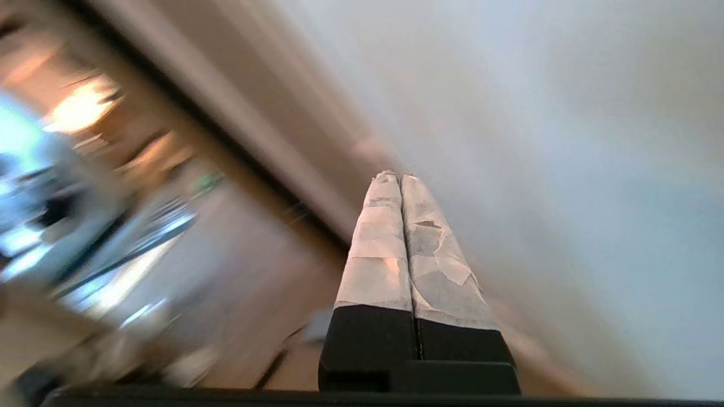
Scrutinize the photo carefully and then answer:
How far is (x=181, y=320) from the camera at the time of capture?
1.76 meters

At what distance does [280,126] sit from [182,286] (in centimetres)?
158.4

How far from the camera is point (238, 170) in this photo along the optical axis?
0.83 meters

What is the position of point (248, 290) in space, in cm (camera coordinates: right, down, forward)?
(-51.4, 38.0, 162.7)

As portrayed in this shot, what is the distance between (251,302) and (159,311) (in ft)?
2.40

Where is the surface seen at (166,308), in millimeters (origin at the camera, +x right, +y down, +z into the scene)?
(-1039, 542, 1915)

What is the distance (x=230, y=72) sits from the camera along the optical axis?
2.228 feet

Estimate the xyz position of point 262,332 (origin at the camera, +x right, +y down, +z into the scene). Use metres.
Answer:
(-0.387, 0.488, 1.405)

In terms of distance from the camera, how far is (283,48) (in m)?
0.70

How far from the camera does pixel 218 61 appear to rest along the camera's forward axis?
665 mm

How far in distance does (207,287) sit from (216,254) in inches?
8.99

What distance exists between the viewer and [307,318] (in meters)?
1.31

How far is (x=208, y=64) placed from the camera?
0.66 metres

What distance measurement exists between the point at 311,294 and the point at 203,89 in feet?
2.96

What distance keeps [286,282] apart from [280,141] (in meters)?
0.89

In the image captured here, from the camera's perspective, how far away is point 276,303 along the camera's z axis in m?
1.47

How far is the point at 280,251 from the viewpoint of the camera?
5.497ft

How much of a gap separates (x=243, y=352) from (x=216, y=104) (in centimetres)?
105.4
